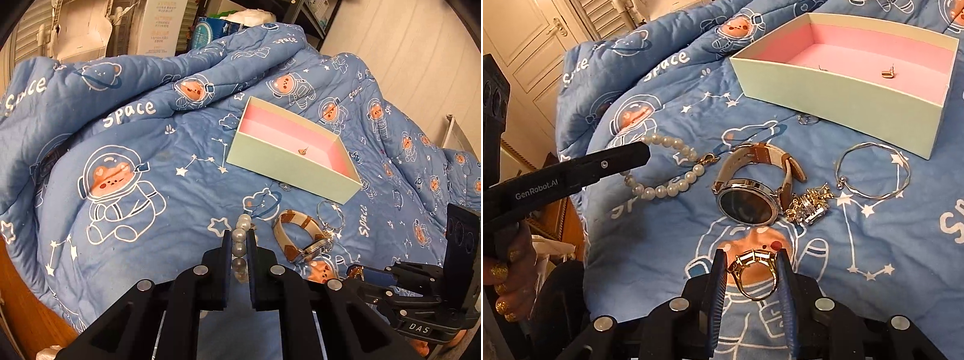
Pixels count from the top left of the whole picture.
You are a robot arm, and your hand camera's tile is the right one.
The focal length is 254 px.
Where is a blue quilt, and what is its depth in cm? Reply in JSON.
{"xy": [956, 275], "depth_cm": 10.1}
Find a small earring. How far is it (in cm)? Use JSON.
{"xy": [887, 73], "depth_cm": 22.0}
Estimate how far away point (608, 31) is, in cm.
104.1
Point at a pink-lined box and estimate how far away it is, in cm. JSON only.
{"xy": [833, 90], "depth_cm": 17.4}
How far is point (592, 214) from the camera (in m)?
0.22
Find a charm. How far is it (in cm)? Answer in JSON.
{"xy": [810, 208], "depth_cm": 15.6}
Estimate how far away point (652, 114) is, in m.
0.28
